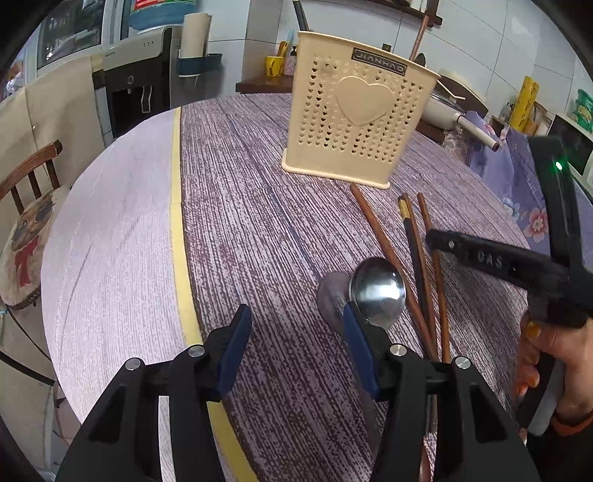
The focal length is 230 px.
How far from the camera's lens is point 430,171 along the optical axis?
1.079 ft

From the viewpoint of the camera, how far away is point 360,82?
15.8 centimetres

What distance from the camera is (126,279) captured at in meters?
0.129

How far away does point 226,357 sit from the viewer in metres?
0.074

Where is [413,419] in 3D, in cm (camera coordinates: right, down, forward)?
(3.0, 4.4, 4.1)

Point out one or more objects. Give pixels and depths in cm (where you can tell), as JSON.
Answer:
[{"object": "water dispenser", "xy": [137, 82]}, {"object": "cream perforated utensil holder", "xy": [360, 115], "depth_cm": 18.4}, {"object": "wooden chair", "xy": [26, 208]}, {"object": "steel spoon", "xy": [378, 293], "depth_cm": 13.4}]

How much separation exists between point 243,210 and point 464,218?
0.286 meters

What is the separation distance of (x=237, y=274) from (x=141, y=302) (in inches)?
2.79

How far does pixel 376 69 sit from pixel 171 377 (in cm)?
24.6

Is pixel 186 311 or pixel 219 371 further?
pixel 186 311

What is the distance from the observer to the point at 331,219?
7.85 inches

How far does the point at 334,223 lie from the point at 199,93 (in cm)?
84.7

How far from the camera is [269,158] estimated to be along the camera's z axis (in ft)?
0.841

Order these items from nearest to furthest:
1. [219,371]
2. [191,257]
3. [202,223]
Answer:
[219,371]
[191,257]
[202,223]

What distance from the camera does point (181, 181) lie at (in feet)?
0.677

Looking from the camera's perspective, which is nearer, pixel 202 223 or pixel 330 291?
pixel 330 291

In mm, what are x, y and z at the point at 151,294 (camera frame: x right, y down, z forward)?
(-97, 30, 127)

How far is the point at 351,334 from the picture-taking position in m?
0.092
